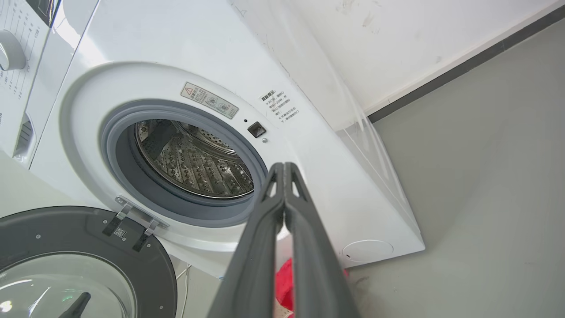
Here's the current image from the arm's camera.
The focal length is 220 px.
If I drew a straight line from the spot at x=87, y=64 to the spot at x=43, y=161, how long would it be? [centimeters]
approx. 31.4 centimeters
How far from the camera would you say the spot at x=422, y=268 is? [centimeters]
approx. 48.8 centimeters
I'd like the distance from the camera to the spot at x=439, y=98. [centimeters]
approx. 77.9 centimeters
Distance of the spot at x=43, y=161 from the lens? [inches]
approx. 17.2 inches
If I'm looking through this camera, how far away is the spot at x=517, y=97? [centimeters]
approx. 57.6 centimeters
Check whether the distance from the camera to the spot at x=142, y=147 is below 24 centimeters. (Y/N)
N
